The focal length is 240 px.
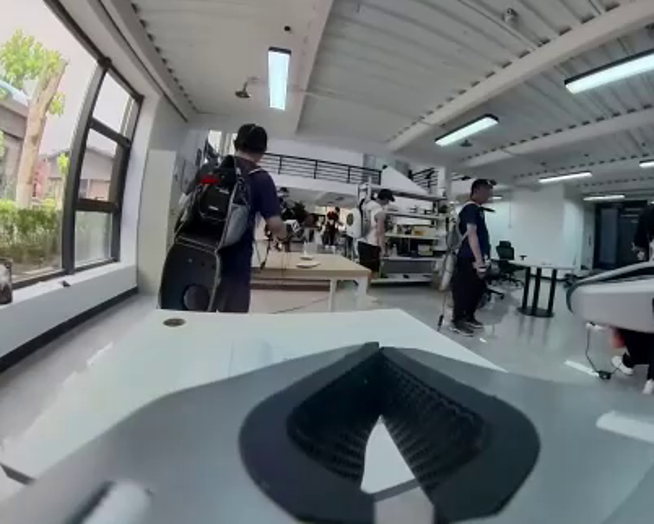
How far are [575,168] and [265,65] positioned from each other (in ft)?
19.991

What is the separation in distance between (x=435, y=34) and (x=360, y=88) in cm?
133.2

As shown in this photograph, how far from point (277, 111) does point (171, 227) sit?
2.447 m

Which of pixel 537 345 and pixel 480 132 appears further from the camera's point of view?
pixel 480 132

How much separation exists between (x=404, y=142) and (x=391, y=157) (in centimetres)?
56.2

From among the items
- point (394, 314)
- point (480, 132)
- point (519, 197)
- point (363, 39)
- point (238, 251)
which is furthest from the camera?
point (519, 197)

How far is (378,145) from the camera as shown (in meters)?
4.500

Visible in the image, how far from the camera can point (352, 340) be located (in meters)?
0.614

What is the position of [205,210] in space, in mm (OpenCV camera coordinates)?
(-609, -241, 1185)

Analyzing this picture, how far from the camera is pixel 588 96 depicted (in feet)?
4.863

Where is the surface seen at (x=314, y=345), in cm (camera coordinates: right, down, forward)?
(-3.2, 19.7, 57.9)

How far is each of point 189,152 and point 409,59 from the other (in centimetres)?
412.8

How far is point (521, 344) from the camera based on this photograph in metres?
2.104

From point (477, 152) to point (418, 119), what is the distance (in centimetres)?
183.2

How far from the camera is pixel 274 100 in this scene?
2649 millimetres

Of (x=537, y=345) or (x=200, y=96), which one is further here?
(x=200, y=96)

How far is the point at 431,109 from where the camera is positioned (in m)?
2.915

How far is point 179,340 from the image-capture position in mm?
544

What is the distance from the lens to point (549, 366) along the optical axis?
161.1 cm

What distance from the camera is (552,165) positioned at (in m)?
3.553

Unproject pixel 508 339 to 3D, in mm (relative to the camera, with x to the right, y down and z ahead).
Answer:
(1969, 936, 2256)

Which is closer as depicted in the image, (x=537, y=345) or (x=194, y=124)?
(x=537, y=345)

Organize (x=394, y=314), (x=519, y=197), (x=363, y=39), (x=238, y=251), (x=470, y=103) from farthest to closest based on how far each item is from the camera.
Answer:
(x=519, y=197)
(x=470, y=103)
(x=363, y=39)
(x=238, y=251)
(x=394, y=314)
